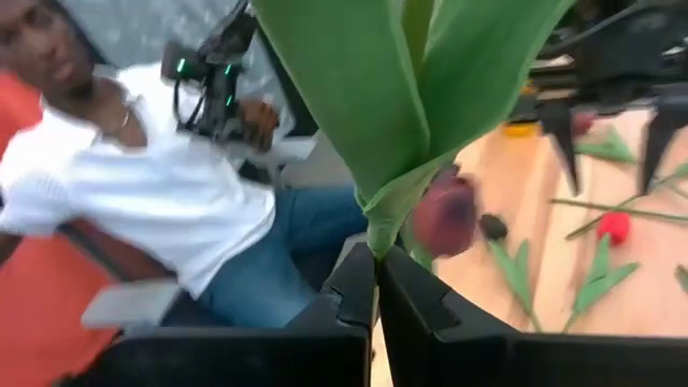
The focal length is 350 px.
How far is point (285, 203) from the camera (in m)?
1.08
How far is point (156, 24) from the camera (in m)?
1.59
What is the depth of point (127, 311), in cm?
68.8
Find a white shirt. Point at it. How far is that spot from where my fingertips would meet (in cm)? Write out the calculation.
Where the fingertips would meet: pixel (379, 254), depth ≈ 10.9 cm
White shirt: pixel (163, 195), depth ≈ 86.0 cm
Forward = object depth − fingertip depth = 86.0 − 10.9 = 75.1 cm
Right of the fingertips ≈ -46.3 cm
Down from the fingertips ≈ -1.9 cm
Straight-line distance = √(forward² + right² + down²) = √(75.1² + (-46.3)² + (-1.9)²) = 88.2 cm
